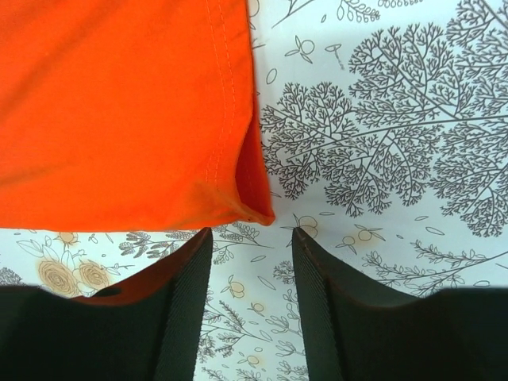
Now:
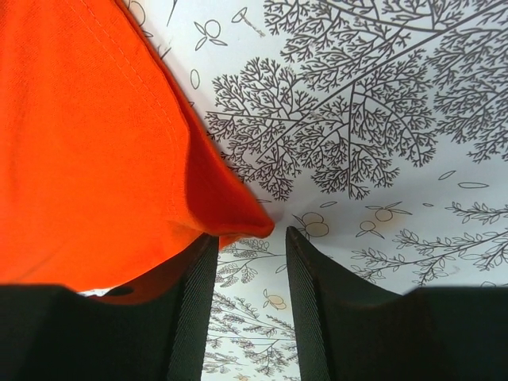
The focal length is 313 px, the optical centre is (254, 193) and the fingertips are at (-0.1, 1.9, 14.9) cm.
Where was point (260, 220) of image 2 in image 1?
[267, 210]
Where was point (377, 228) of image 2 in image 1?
[355, 244]
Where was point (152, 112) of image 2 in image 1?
[220, 86]
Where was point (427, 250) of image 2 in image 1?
[383, 273]
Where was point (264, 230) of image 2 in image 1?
[264, 219]
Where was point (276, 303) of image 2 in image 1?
[236, 291]
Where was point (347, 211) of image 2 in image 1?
[338, 224]
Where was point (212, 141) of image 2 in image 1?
[258, 130]
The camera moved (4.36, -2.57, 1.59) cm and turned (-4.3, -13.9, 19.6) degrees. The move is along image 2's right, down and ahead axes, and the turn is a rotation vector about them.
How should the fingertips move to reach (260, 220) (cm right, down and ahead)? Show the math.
Same point in image 1: (267, 210)
Lens distortion: small
Corrected for the turn = (267, 210) rotated by (4.3, 13.9, -19.6) degrees = (345, 168)
Parallax in x = 345 - 260 = 85 px
Pixels from centre = 345 - 254 = 91 px
Depth = (focal length * move right - pixels from centre * move ahead) / parallax = (313 * 4.36 - 91 * 1.59) / 85 = (1364.68 - 144.69) / 85 = 1219.99 / 85 = 14.4 cm
Right of the camera = (x - centre x) * depth / focal length = (260 - 254) * 14.4 / 313 = 0.3 cm
Down from the camera = (y - centre y) * depth / focal length = (220 - 193) * 14.4 / 313 = 1.2 cm
From the fingertips = (right, down, depth) - fingertips = (0.3, 1.2, 14.4) - (-0.1, 1.9, 14.9) = (0.4, -0.7, -0.5) cm
Would the fingertips close on that exact spot? yes
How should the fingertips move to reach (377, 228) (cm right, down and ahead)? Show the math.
Same point in image 1: (355, 244)
Lens distortion: small
Corrected for the turn = (355, 244) rotated by (4.3, 13.9, -19.6) degrees = (455, 170)
Parallax in x = 455 - 377 = 78 px
Pixels from centre = 455 - 254 = 201 px
Depth = (focal length * move right - pixels from centre * move ahead) / parallax = (313 * 4.36 - 201 * 1.59) / 78 = (1364.68 - 319.59) / 78 = 1045.09 / 78 = 13.4 cm
Right of the camera = (x - centre x) * depth / focal length = (377 - 254) * 13.4 / 313 = 5.3 cm
Down from the camera = (y - centre y) * depth / focal length = (228 - 193) * 13.4 / 313 = 1.5 cm
From the fingertips = (right, down, depth) - fingertips = (5.3, 1.5, 13.4) - (-0.1, 1.9, 14.9) = (5.4, -0.4, -1.5) cm
Would the fingertips close on that exact spot? no
